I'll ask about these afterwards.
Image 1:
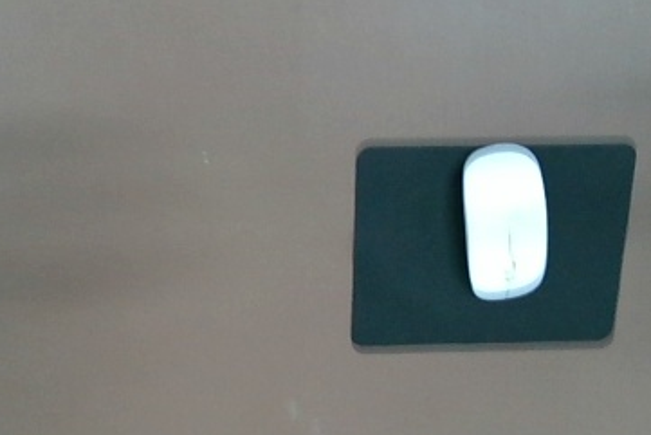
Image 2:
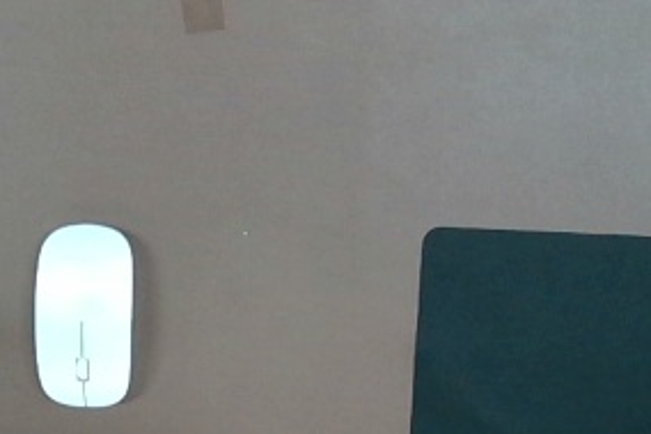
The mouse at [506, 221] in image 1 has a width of 60 mm.
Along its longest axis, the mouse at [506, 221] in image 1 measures 114 mm.
